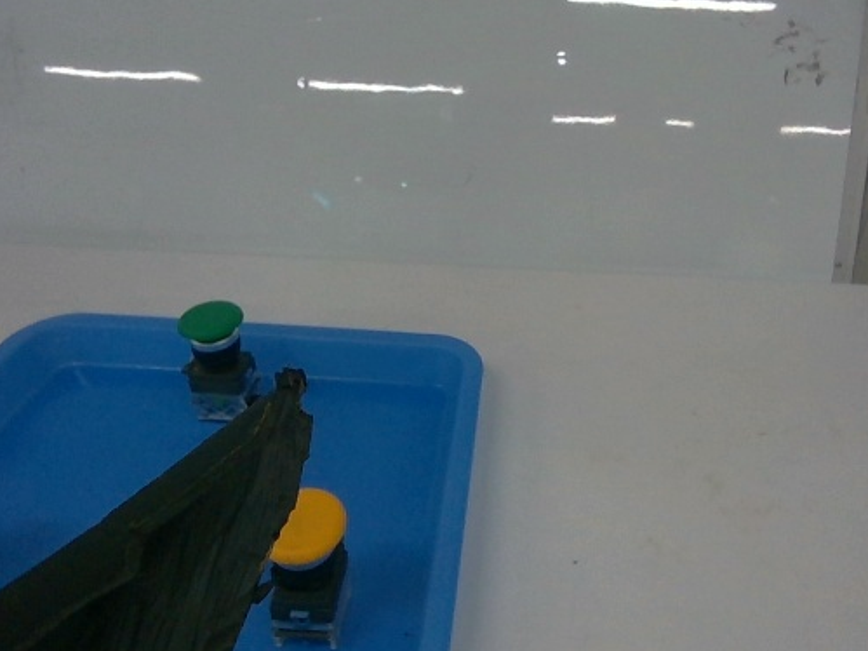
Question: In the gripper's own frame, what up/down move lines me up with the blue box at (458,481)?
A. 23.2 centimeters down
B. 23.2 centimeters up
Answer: A.

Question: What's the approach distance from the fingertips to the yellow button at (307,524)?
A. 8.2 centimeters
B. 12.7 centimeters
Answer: B.

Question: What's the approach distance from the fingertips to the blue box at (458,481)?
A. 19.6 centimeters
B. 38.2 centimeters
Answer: A.

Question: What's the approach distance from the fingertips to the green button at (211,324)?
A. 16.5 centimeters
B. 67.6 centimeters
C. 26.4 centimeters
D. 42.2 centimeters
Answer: C.

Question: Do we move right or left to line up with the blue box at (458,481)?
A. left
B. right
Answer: A.

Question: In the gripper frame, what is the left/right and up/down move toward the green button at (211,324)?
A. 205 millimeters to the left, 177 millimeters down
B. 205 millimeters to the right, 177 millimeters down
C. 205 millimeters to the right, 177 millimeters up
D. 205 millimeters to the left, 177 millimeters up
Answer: A.

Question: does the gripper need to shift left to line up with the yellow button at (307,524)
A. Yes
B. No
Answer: A.

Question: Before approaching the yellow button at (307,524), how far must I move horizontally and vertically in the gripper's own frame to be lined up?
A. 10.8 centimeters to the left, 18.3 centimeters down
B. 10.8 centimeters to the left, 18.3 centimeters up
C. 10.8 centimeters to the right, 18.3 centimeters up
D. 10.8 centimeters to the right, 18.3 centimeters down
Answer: A.

